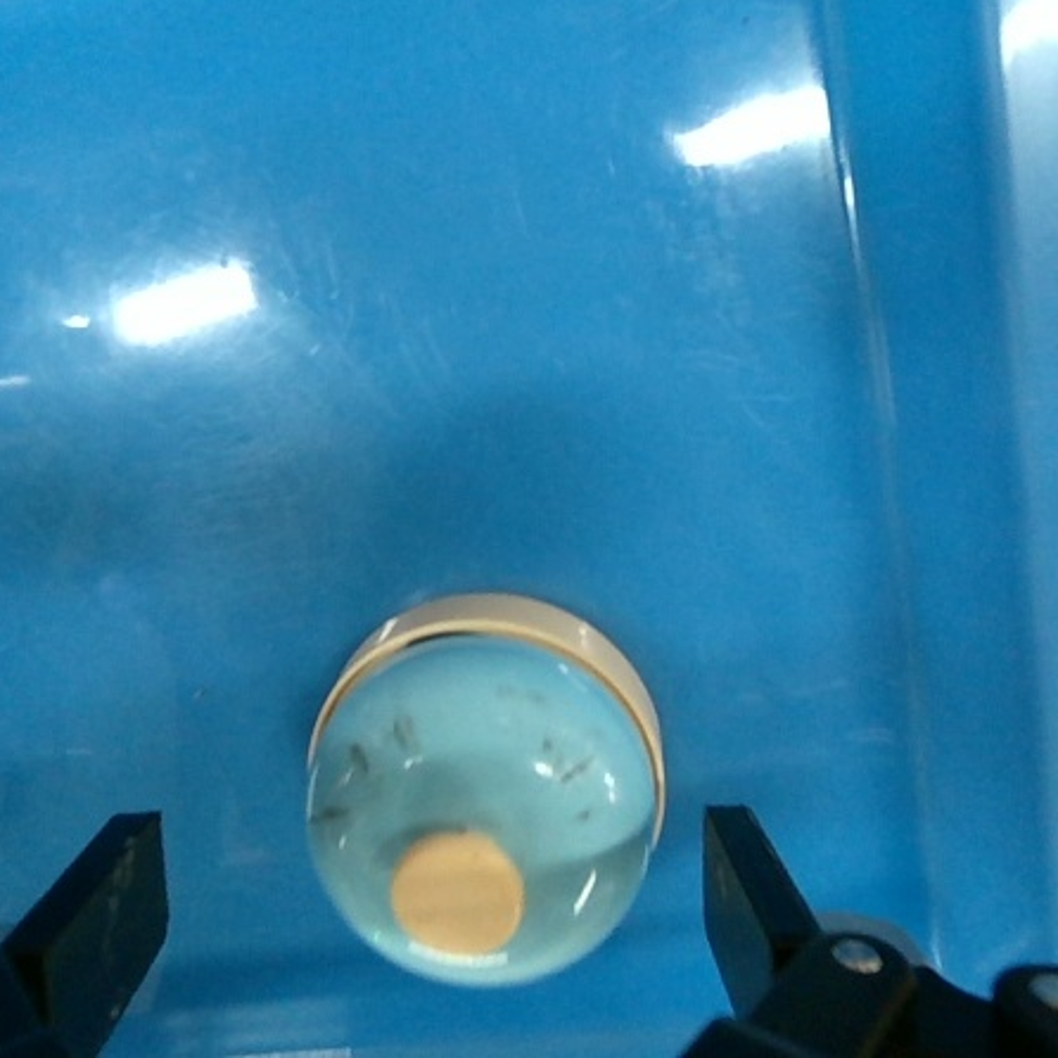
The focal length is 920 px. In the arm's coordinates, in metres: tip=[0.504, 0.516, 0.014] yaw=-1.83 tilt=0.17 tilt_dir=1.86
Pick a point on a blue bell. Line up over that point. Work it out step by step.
Blue bell: pixel (485, 793)
Going straight down, the gripper lands at: (433, 826)
Offset right in the picture ≈ 0.012 m
Offset up in the picture ≈ 0.019 m
Picture right, in the arm's axes = (cos(yaw), sin(yaw)) = (cos(-1.83), sin(-1.83)) = (-0.256, -0.967)
Picture up, in the arm's axes = (-sin(yaw), cos(yaw)) = (0.967, -0.256)
Move = offset right · picture right + offset up · picture up = 0.012 · (-0.256, -0.967) + 0.019 · (0.967, -0.256) = (0.015, -0.016) m
Goal = tip + move = (0.504, 0.516) + (0.015, -0.016) = (0.519, 0.500) m
Distance to move = √(0.015² + (-0.016)²) = 0.022 m
Lined up before the move (within 0.02 m)? 0.022 ≥ 0.02, so no
